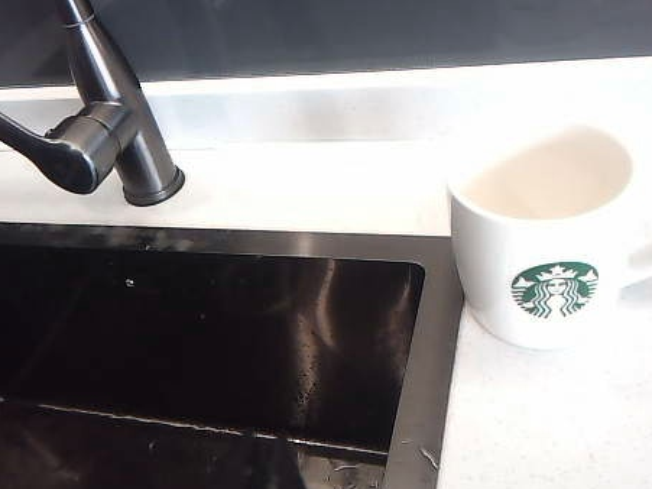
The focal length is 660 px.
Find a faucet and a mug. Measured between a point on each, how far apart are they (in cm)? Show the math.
Faucet: pixel (113, 133), depth ≈ 44.6 cm
Mug: pixel (541, 285), depth ≈ 30.2 cm
Offset across the image ≈ 25.8 cm
Depth offset = 44.6 - 30.2 = 14.4 cm
Distance = √(offset across the image² + depth offset²) = √(25.8² + 14.4²) = 29.5 cm
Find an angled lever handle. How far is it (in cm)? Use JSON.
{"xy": [78, 152], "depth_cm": 41.7}
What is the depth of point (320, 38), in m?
0.483
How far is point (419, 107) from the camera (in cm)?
47.9
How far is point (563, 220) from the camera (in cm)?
28.0
